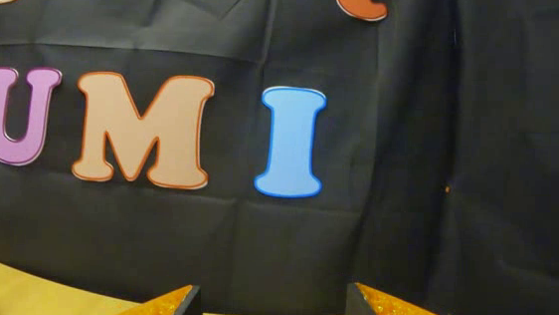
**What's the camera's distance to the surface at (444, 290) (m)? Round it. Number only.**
0.79

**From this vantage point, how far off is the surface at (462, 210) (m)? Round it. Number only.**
0.82

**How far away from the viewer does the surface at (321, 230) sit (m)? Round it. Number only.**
0.80

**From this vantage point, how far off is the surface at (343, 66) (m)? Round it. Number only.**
0.85

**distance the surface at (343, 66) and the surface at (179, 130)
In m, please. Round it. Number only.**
0.47

